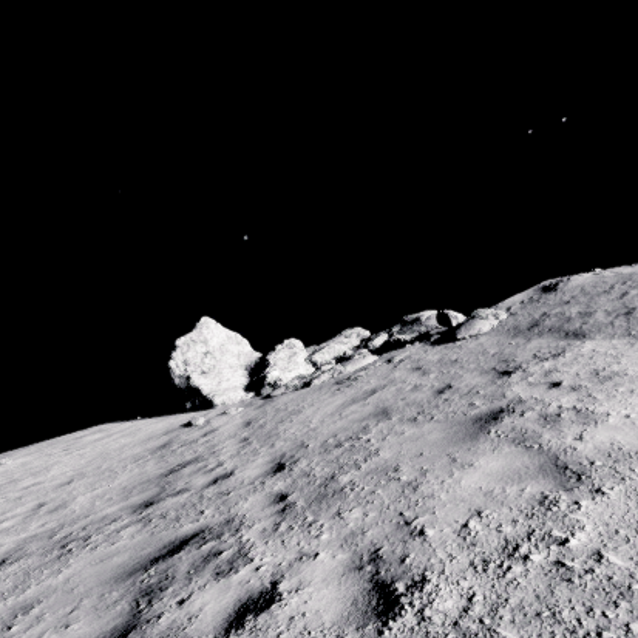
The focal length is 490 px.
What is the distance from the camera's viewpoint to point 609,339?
354 inches

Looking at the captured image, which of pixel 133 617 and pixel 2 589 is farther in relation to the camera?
pixel 2 589

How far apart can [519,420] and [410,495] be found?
6.45 feet

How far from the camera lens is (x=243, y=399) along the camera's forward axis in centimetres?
1484

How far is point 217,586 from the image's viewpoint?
13.6ft

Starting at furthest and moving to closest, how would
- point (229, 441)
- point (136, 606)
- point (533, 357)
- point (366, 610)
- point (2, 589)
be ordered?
point (229, 441)
point (533, 357)
point (2, 589)
point (136, 606)
point (366, 610)

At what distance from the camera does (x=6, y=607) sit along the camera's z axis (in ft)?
15.8

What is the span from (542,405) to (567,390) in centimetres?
61

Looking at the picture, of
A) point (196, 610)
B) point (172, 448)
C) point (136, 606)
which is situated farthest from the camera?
point (172, 448)

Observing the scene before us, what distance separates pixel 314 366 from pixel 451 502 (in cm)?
1158

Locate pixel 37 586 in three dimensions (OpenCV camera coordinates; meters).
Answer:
(-3.18, 3.04, 5.19)

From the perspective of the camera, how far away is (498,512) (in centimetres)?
415

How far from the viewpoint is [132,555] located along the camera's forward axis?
537cm

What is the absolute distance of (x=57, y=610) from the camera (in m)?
4.42

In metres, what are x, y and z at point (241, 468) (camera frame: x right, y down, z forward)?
(-1.30, 2.51, 7.96)

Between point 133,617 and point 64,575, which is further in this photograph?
point 64,575

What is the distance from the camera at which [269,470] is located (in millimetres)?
7433

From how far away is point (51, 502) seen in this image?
355 inches

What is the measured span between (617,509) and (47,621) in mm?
4940

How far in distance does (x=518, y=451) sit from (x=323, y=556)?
2357 millimetres

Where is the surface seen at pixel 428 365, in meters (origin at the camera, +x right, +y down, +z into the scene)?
(2.40, 1.10, 11.27)

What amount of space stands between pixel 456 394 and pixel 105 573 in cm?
577

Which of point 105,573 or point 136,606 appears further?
point 105,573
